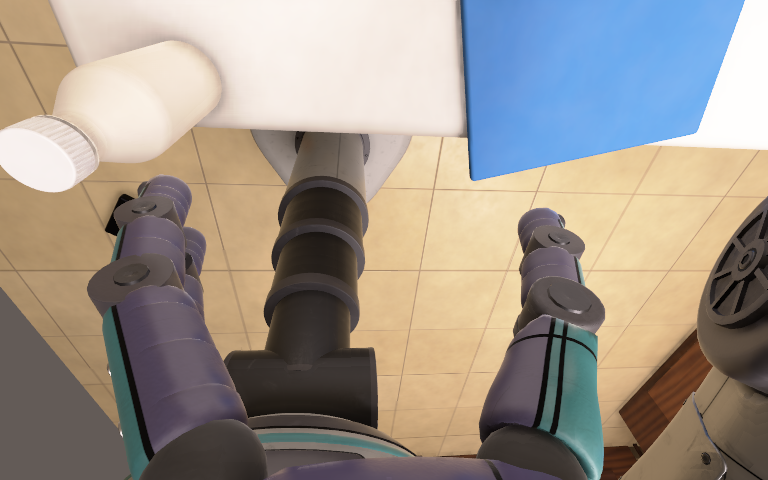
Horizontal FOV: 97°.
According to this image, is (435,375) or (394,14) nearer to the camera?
(394,14)

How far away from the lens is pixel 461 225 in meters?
1.357

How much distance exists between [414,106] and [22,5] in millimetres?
1164

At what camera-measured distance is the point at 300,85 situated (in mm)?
310

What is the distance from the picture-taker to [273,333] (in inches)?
13.83

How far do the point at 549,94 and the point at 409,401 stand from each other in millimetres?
2156

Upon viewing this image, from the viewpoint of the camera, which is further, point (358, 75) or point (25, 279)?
point (25, 279)

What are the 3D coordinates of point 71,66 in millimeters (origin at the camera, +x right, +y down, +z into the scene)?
(-861, -478, 935)

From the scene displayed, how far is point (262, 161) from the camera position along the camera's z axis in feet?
3.731

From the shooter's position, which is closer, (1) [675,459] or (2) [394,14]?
(1) [675,459]

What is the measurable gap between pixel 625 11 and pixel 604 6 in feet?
0.066

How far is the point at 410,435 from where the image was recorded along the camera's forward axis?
95.34 inches

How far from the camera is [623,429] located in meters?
2.637

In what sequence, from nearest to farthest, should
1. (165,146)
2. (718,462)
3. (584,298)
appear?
1. (584,298)
2. (718,462)
3. (165,146)

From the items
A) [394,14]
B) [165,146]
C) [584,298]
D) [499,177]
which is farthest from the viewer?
[499,177]

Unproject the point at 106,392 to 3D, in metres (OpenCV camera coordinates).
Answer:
(-1.505, 0.827, 1.841)

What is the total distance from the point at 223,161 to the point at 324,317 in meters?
0.963

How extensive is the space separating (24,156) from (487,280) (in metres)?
1.553

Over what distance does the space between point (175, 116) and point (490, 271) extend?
145.2 cm

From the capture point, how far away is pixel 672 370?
2003 millimetres

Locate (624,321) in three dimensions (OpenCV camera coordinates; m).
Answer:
(1.286, 0.436, 1.815)

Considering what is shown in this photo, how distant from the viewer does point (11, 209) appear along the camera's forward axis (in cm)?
117.1

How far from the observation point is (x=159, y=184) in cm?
7.9
